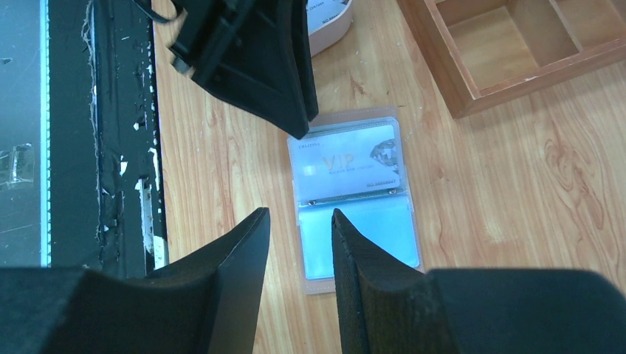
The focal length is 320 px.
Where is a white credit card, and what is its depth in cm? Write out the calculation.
Pixel: (344, 162)
Edge pixels: (293, 171), (398, 155)
Apparent size = √((398 − 293)² + (171 − 155)²) = 106 px
Real size ≈ 9.2 cm
Depth = focal length × real size / apparent size = 320 × 9.2 / 106 = 27.8 cm
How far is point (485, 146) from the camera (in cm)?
28.3
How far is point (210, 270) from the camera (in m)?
0.077
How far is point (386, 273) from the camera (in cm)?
7.5
